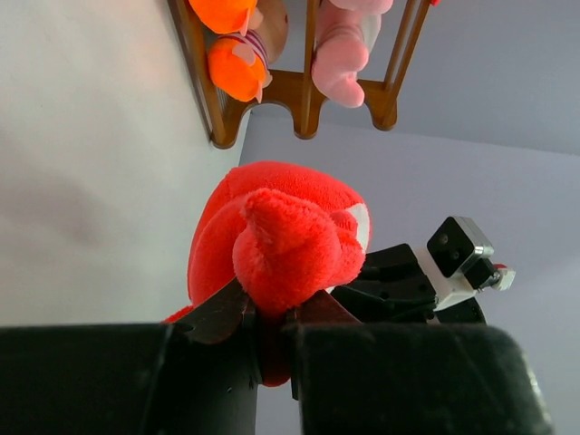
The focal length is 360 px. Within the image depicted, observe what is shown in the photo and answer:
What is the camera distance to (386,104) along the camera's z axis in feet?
1.926

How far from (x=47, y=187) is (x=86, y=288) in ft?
0.334

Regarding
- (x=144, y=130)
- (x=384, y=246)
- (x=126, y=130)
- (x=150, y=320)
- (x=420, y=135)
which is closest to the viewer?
(x=126, y=130)

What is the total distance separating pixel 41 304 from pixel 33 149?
0.110 meters

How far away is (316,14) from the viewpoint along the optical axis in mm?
420

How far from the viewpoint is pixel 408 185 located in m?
0.870

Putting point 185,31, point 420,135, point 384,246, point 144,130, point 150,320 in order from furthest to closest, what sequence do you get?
1. point 420,135
2. point 384,246
3. point 150,320
4. point 185,31
5. point 144,130

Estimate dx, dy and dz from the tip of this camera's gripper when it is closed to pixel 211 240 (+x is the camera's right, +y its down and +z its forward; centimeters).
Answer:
(-2.9, -0.9, 0.1)

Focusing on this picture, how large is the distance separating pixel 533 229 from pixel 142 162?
33.84 inches

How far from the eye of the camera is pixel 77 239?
28.6 centimetres

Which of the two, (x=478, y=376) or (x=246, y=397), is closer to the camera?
(x=478, y=376)

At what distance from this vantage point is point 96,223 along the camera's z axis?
0.308 m

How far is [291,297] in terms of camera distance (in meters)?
0.093

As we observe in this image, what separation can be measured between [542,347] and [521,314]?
0.239 ft

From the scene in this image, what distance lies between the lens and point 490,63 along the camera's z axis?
0.668m

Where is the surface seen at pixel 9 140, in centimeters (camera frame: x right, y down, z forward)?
(-17.0, -4.9, 21.0)

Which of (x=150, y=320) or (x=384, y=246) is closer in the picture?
(x=150, y=320)

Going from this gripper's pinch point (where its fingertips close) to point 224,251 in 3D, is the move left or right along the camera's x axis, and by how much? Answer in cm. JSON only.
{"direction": "left", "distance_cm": 2.2}

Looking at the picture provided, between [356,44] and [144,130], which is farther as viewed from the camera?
[356,44]

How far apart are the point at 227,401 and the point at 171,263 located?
0.461 meters

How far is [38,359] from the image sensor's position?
3.2 centimetres

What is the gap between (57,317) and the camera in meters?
0.273

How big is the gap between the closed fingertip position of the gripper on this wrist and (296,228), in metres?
0.066

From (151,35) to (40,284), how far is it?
0.261 metres

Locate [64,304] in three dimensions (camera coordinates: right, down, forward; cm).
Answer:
(-18.1, 6.5, 27.9)

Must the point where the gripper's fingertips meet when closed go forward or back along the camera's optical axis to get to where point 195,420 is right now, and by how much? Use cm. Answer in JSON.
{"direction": "back", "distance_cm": 9.4}

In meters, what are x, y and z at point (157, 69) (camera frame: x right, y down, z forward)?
(-0.146, -0.165, 0.379)
